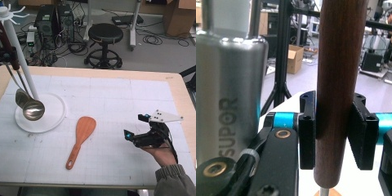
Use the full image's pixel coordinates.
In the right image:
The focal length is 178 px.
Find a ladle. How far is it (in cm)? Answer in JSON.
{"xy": [338, 82], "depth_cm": 8.3}
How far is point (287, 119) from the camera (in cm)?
8.4
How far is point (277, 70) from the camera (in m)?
1.58
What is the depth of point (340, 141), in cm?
10.2
